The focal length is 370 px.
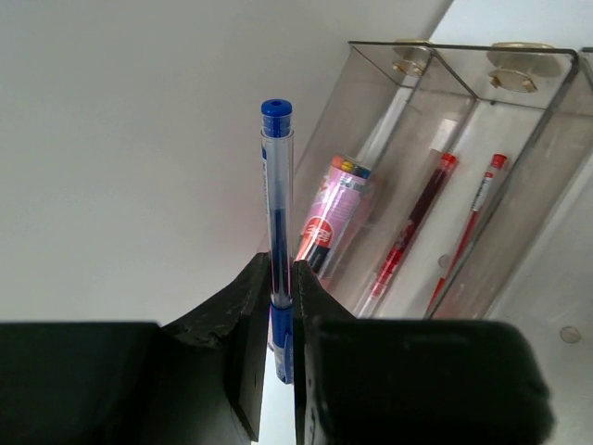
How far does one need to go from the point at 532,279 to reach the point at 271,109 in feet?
0.602

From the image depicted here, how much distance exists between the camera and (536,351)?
0.190 metres

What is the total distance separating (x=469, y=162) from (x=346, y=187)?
8.5cm

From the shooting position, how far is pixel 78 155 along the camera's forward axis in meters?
0.229

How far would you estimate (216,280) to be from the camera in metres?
0.339

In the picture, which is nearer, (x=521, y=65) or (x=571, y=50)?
(x=571, y=50)

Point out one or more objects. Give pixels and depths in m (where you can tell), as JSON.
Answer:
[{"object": "blue pen", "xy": [276, 205], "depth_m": 0.111}, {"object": "clear stepped organiser", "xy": [542, 121]}]

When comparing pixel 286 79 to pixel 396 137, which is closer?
pixel 396 137

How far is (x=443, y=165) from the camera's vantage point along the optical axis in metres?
0.251

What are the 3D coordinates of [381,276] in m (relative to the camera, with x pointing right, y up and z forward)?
(0.062, -0.037, 0.265)

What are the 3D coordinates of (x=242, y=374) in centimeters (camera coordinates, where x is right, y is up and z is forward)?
(-1.2, -3.2, 7.8)

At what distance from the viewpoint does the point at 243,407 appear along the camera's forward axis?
0.258 feet

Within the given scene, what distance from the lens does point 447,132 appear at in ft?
0.845

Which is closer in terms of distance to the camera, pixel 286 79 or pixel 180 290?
pixel 286 79

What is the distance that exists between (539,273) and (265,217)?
8.24 inches

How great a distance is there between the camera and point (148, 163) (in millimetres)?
254

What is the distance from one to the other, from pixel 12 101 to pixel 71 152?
0.039m

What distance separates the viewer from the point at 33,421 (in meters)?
0.029
